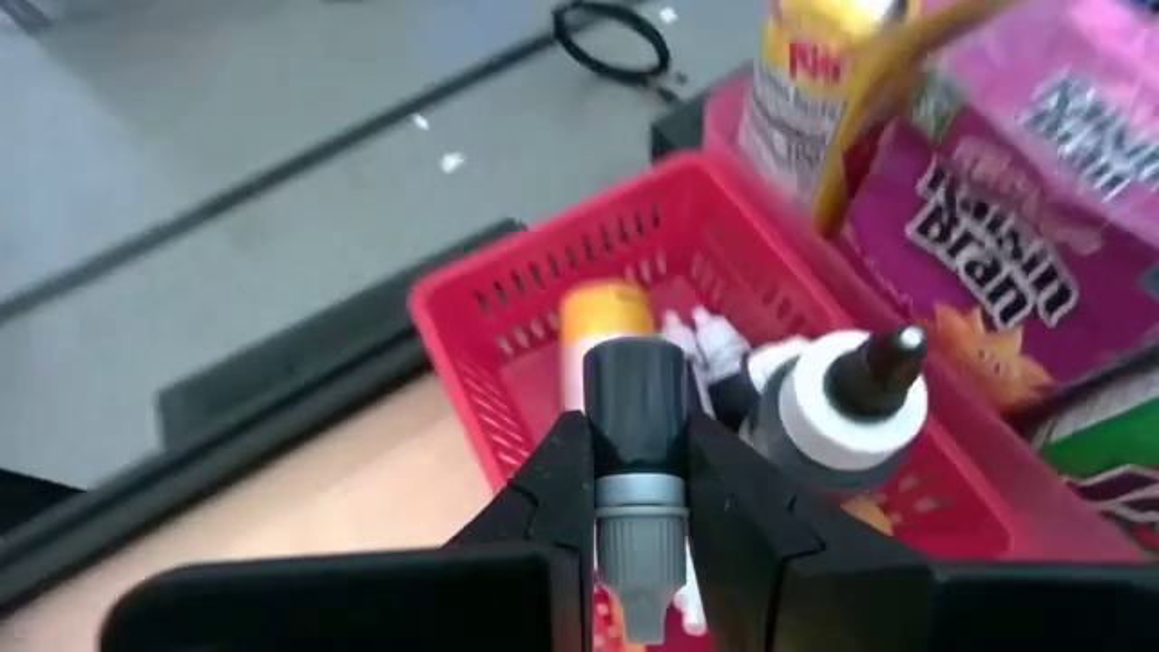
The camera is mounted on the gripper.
Question: open gripper how much for the black nozzle? Give it in mm. Answer in JSON.
Answer: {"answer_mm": 13}

Question: Determine the distance from the small grey-capped bottle @ (634, 455) to the black nozzle @ (842, 402). Give it in mm. Answer in JSON.
Answer: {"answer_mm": 49}

